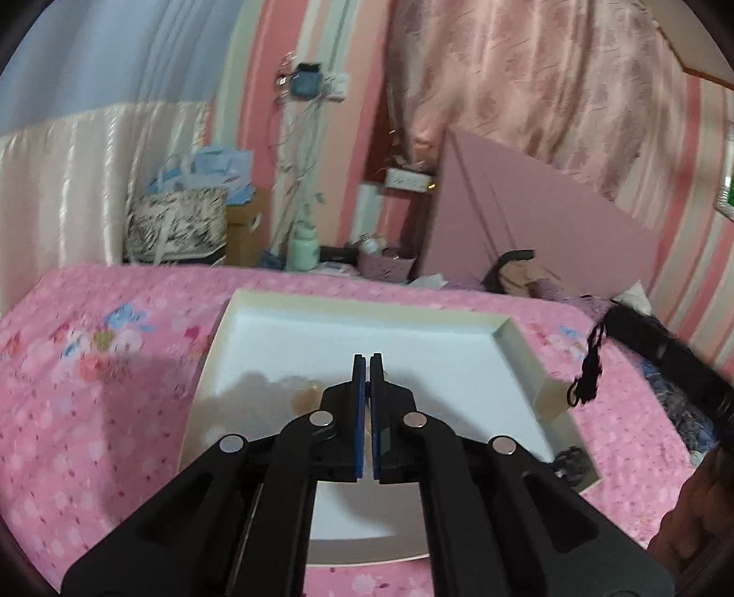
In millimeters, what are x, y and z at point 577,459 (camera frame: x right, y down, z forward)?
(173, 133, 160)

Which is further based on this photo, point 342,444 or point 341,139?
point 341,139

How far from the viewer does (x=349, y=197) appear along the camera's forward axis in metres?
0.932

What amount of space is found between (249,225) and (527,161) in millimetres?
985

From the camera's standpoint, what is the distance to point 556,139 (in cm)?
84.8

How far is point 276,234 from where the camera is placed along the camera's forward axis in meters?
0.967

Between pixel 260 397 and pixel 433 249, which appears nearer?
pixel 260 397

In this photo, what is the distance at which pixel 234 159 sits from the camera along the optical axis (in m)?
0.742

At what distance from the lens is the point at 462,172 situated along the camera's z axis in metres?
0.830

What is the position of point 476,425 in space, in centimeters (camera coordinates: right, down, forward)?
(10.1, 11.7, 23.3)

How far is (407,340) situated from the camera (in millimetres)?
309

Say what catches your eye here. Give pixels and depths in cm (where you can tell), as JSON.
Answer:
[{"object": "mauve board", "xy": [528, 220], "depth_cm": 94.7}, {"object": "small basket", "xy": [385, 266], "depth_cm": 97.3}, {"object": "pink floral bedspread", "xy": [89, 392]}, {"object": "white shallow box", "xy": [284, 340], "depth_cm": 27.2}, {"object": "mint bottle", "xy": [301, 247], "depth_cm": 92.5}]

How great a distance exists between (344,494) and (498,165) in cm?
102.0

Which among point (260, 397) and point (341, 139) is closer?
point (260, 397)

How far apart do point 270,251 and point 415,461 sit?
1.022 meters

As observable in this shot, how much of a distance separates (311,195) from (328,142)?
0.618ft

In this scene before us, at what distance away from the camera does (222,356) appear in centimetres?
22.6

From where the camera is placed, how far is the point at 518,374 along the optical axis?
29.4 cm
